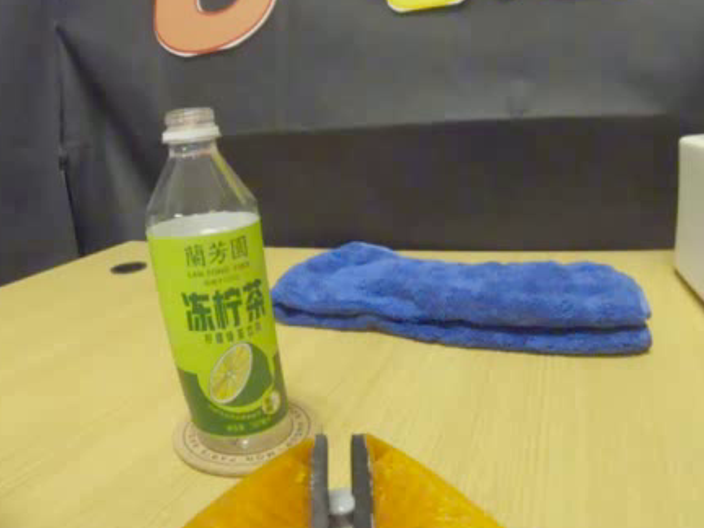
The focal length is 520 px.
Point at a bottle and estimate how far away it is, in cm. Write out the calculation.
Location: (206, 259)
Edges: (158, 290), (266, 274)
Apparent size = √((266 - 158)² + (290 - 274)²) = 109 px
Physical size ≈ 5.6 cm
Distance = focal length × physical size / apparent size = 520 × 5.6 / 109 = 26.7 cm
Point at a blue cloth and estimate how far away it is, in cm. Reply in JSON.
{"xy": [561, 308], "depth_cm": 37.6}
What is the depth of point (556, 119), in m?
0.585
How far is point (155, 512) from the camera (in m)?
0.216
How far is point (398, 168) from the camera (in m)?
0.700
